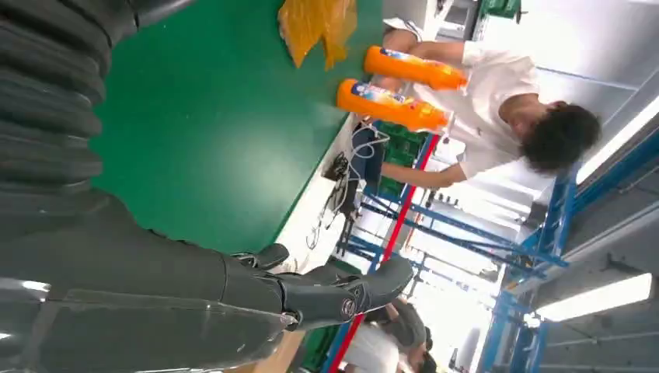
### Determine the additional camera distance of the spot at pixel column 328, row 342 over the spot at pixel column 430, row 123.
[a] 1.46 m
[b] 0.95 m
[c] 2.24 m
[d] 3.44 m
[a] 1.46 m

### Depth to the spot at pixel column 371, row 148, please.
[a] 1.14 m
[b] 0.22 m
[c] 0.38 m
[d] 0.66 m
[a] 1.14 m

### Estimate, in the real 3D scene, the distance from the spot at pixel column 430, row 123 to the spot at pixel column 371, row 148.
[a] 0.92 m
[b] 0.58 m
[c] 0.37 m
[c] 0.37 m

